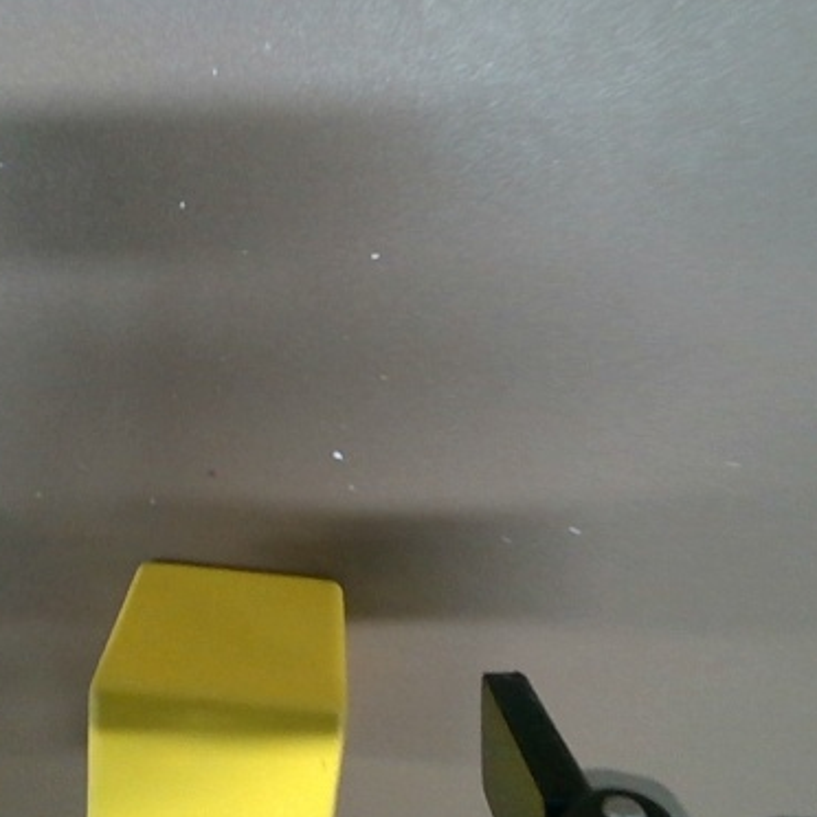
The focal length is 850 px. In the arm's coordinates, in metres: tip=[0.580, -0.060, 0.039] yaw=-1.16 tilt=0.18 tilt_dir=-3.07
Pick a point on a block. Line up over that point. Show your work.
Block: at (218, 699)
Going straight down, the gripper lands at: (232, 692)
Gap right in the picture ≈ -0.002 m
Gap up in the picture ≈ 0.003 m
Picture right, in the arm's axes = (cos(yaw), sin(yaw)) = (cos(-1.16), sin(-1.16)) = (0.399, -0.917)
Picture up, in the arm's axes = (-sin(yaw), cos(yaw)) = (0.917, 0.399)
Move = gap right × picture right + gap up × picture up = -0.002 × (0.399, -0.917) + 0.003 × (0.917, 0.399) = (0.002, 0.003) m
Target = tip + move = (0.580, -0.060) + (0.002, 0.003) = (0.582, -0.057) m
Distance to move = √(0.002² + 0.003²) = 0.004 m
Lined up before moving (within 0.02 m)? 0.004 < 0.02, so yes
